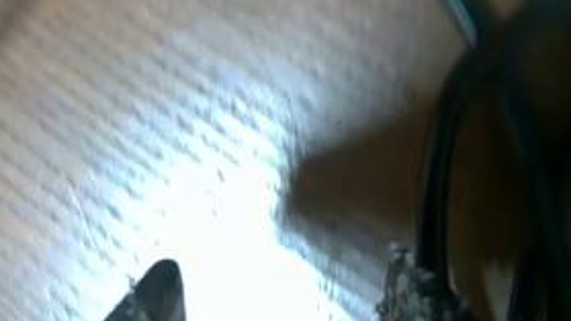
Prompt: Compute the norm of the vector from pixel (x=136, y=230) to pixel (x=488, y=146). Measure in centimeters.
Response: about 6.6 cm

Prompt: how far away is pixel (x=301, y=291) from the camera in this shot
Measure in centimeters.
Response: about 12.0 cm

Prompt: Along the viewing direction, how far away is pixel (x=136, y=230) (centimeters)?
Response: about 12.8 cm

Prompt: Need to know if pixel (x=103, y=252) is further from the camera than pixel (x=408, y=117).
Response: yes

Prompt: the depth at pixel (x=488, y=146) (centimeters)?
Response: about 10.5 cm

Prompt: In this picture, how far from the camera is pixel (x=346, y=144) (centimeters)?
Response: about 11.2 cm

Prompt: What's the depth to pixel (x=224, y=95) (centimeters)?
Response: about 11.6 cm

